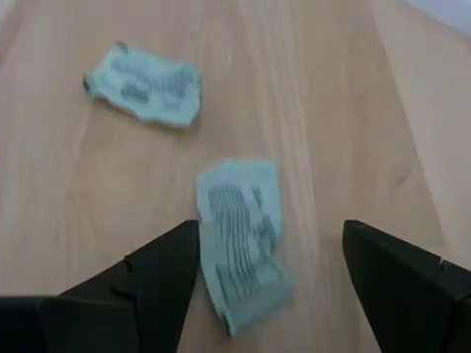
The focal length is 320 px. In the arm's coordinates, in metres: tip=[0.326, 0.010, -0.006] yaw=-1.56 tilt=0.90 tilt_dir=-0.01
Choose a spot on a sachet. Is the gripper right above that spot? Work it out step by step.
Sachet: at (241, 243)
Where the gripper would land: (267, 237)
Gap right in the image: about -0.009 m
Gap up in the image: about -0.003 m
Image right, in the arm's axes = (cos(yaw), sin(yaw)) = (cos(-1.56), sin(-1.56)) = (0.011, -1.000)
Image up, in the arm's axes = (-sin(yaw), cos(yaw)) = (1.000, 0.011)
Move = gap right * image right + gap up * image up = -0.009 * (0.011, -1.000) + (-0.003) * (1.000, 0.011) = (-0.003, 0.009) m
Target = tip + move = (0.326, 0.010) + (-0.003, 0.009) = (0.323, 0.019) m
Length of the move = sqrt((-0.003)^2 + 0.009^2) = 0.009 m
Lined up (within 0.02 m)? 0.009 < 0.02, so yes
